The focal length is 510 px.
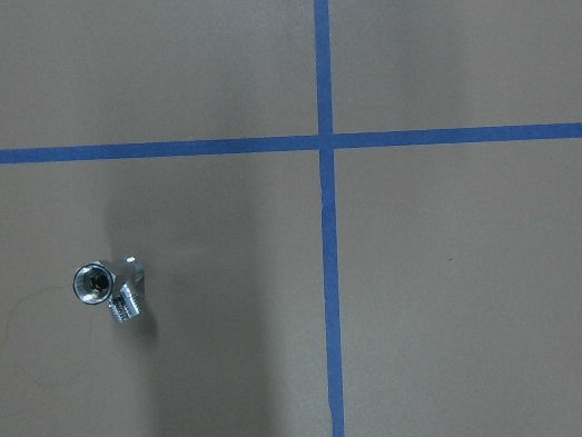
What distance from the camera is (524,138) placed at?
343mm

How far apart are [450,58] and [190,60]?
0.587 ft

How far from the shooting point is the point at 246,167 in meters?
0.357

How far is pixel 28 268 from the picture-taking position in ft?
1.216

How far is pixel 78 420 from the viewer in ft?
1.223

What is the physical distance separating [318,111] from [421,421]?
0.227 meters

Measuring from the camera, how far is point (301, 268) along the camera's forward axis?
0.358 metres

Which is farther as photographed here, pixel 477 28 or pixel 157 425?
pixel 157 425

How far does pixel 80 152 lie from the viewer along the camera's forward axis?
36.5 cm

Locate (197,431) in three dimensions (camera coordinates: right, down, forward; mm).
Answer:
(-65, 150, 368)

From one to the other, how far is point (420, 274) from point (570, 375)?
0.410 feet

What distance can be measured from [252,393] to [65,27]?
0.288 metres

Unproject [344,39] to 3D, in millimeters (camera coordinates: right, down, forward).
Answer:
(37, -123, 349)

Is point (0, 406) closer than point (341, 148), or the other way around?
point (341, 148)

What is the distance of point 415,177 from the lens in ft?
1.149

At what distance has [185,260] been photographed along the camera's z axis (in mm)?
363

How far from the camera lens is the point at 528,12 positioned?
340mm

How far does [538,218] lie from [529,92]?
86mm

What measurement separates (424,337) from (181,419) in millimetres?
179

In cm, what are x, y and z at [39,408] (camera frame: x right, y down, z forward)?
(-17.8, 13.5, 37.4)
